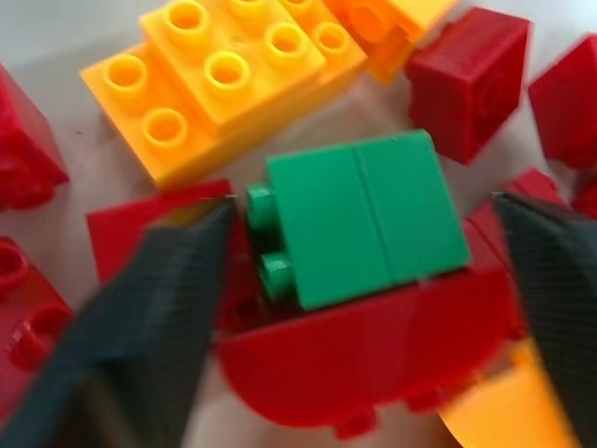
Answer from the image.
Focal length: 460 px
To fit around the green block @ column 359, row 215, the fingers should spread 40 mm.
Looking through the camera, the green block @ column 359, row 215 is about 96 mm away.
